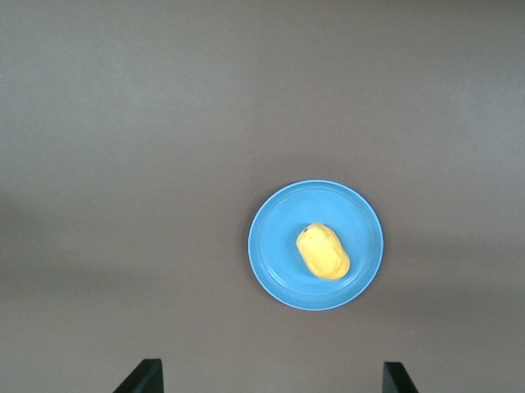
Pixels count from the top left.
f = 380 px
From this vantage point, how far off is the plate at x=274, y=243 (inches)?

Approximately 22.2 inches.

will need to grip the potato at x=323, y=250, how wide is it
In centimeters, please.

It measures about 5.7 centimeters.

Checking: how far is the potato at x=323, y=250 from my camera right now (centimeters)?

Estimated at 52.0 centimeters.

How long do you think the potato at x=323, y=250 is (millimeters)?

It comes to about 87 millimeters.

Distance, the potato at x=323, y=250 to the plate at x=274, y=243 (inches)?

3.3 inches or so.

